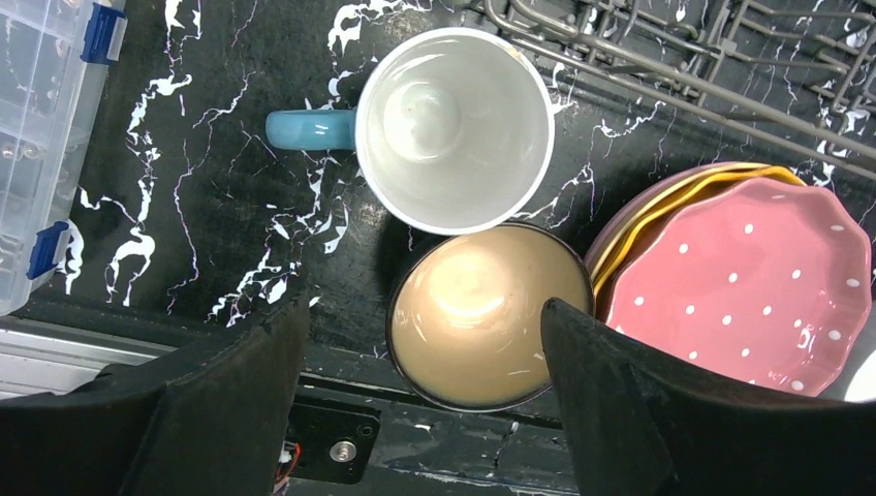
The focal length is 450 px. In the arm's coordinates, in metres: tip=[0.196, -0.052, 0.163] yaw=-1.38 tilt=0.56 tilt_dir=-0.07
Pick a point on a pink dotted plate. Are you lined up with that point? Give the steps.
Pink dotted plate: at (740, 295)
Spot straight below the gripper: (388, 204)
Gap right in the picture ≈ 0.230 m
Gap up in the picture ≈ -0.059 m
Picture right, in the arm's axes = (cos(yaw), sin(yaw)) = (cos(-1.38), sin(-1.38)) = (0.190, -0.982)
Picture up, in the arm's axes = (-sin(yaw), cos(yaw)) = (0.982, 0.190)
Move = gap right × picture right + gap up × picture up = 0.230 × (0.190, -0.982) + (-0.059) × (0.982, 0.190) = (-0.014, -0.237) m
Target = tip + move = (0.196, -0.052) + (-0.014, -0.237) = (0.182, -0.289) m
Distance to move = √((-0.014)² + (-0.237)²) = 0.237 m
Lined up (within 0.02 m)? 0.237 ≥ 0.02, so no
